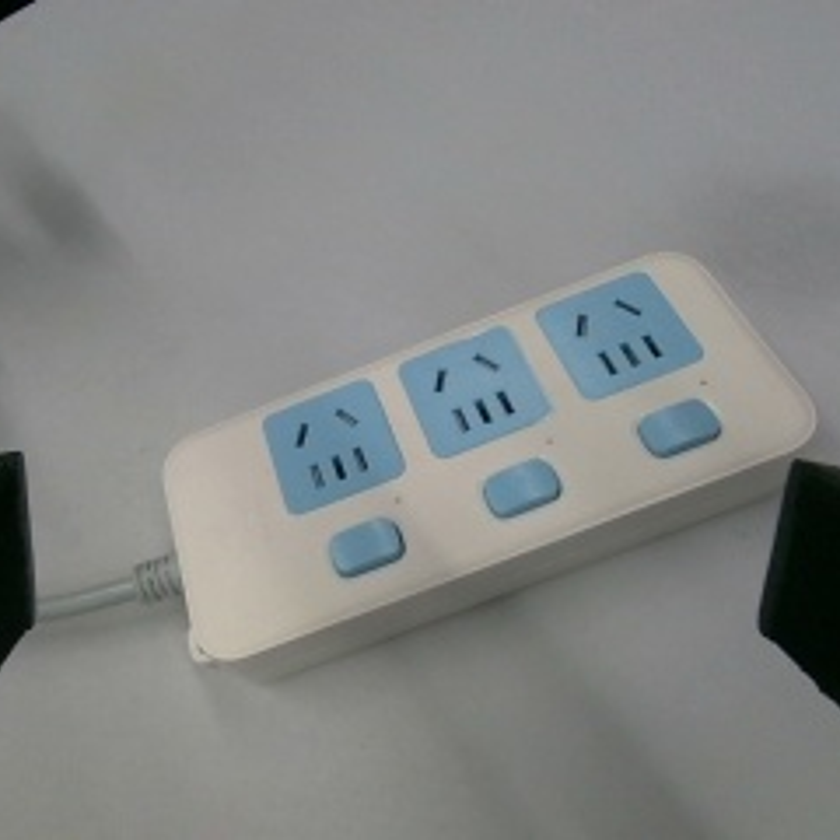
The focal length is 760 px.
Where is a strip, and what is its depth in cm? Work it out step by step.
Position in the image: (484, 460)
Endpoints: (103, 604), (771, 350)
Size in pixels = sqrt((771 - 103)**2 + (604 - 350)**2) = 715 px
True size ~ 19.5 cm
Distance from the camera = focal length * true size / size in pixels = 760 * 19.5 / 715 = 20.7 cm
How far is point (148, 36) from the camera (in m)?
0.408
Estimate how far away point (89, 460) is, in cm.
27.2
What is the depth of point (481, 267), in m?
0.270
